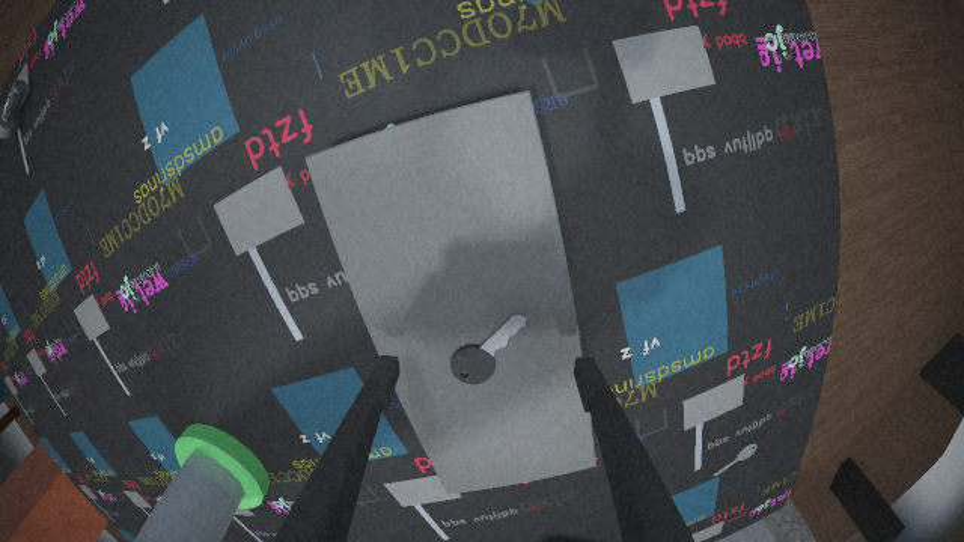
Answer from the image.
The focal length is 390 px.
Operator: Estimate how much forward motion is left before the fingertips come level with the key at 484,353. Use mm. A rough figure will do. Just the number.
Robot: 20
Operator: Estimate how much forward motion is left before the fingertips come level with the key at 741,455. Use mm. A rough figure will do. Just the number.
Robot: 50
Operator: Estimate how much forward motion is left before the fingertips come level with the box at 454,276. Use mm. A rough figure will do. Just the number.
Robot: 24
